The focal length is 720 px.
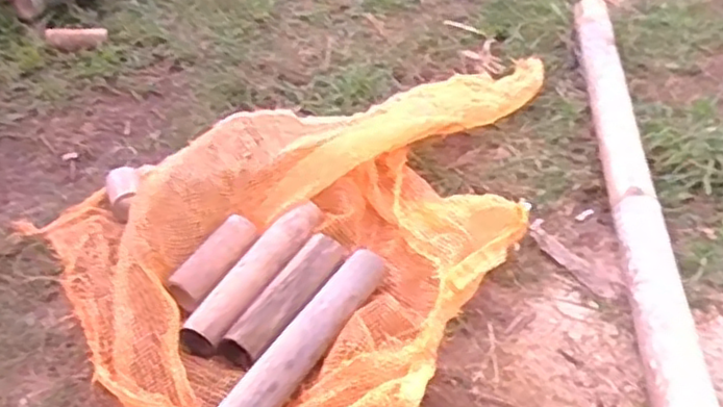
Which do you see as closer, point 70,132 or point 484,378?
point 484,378

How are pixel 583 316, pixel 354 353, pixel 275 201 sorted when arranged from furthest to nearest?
1. pixel 275 201
2. pixel 583 316
3. pixel 354 353

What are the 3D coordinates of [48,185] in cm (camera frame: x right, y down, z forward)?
(-59.6, -3.3, 134.4)

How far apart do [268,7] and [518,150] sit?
2.866 feet

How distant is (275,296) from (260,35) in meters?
0.955

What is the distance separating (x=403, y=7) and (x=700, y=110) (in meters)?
0.787

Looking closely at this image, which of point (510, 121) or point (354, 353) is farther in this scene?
point (510, 121)

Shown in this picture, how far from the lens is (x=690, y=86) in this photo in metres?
1.530

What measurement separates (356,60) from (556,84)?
452 millimetres

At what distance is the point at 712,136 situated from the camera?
1.333 m

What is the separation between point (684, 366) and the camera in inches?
35.15

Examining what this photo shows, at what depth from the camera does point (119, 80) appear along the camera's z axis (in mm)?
1604

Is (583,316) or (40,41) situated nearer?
(583,316)

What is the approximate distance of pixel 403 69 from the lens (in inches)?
64.43

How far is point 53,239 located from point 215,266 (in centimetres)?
30.7

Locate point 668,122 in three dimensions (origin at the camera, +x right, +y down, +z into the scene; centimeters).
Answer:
(57.3, -15.0, 139.3)

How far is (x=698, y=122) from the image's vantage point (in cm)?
138.9

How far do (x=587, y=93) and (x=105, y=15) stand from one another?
1239mm

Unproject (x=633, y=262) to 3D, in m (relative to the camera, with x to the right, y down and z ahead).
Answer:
(0.387, 0.086, 1.044)

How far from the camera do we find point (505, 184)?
51.23 inches

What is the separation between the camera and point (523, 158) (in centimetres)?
134.6

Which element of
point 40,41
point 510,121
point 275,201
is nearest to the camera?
point 275,201

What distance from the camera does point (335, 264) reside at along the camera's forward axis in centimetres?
107.4
